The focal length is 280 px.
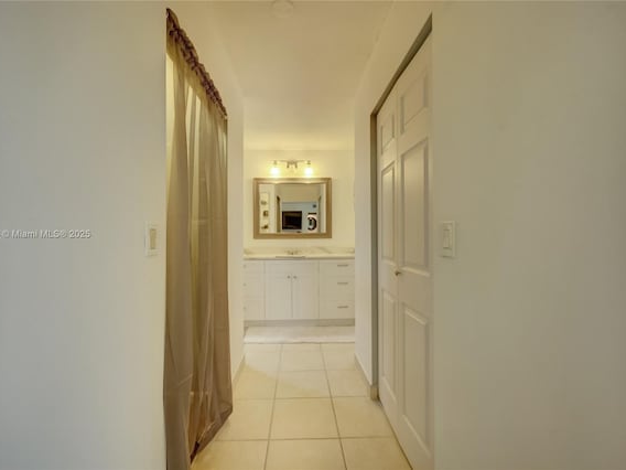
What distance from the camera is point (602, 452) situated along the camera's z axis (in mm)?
607

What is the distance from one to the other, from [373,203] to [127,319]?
1.64m

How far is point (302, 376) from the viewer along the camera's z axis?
7.83 ft

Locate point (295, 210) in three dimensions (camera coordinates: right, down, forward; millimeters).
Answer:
(-266, -373, 4270)

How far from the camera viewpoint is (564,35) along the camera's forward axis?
24.8 inches

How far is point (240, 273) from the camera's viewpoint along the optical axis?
246 cm

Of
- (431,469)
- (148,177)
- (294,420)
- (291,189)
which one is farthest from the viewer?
(291,189)

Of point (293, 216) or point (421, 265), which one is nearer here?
point (421, 265)

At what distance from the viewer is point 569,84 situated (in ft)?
2.06

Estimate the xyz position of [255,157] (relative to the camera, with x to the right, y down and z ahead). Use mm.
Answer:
(-881, -1171, 4257)

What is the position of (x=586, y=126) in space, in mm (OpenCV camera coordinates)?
(556, -221, 603)

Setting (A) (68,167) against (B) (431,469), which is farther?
(B) (431,469)

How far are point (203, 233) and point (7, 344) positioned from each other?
3.11 feet

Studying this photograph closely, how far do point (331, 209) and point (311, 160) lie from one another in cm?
79

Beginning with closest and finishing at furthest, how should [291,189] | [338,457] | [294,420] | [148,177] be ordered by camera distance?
[148,177] < [338,457] < [294,420] < [291,189]

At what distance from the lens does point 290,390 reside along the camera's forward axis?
217cm

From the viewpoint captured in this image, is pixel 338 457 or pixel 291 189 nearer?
pixel 338 457

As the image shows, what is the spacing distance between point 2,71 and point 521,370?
135 centimetres

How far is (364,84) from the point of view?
2.27m

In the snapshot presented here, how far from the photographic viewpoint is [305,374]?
2429mm

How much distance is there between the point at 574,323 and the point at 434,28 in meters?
1.09

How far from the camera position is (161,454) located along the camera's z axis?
1.02 m

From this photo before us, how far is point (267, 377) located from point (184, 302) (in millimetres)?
1532
